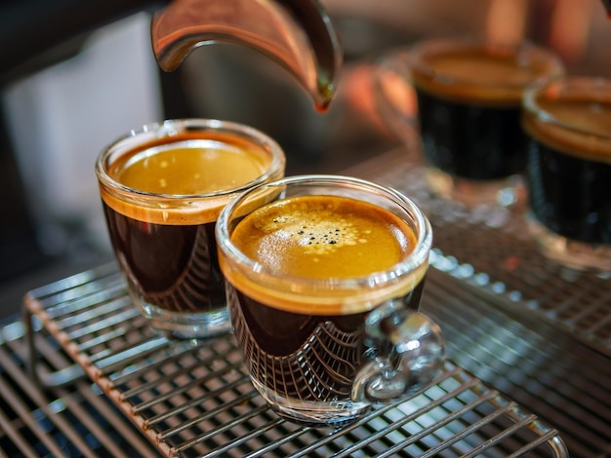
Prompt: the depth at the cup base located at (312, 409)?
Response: 13.7 inches

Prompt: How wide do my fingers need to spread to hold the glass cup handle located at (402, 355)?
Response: 0.9 inches

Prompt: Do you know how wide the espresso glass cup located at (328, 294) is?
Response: 2.3 inches

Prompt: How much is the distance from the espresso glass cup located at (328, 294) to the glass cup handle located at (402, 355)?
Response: 1.0 inches

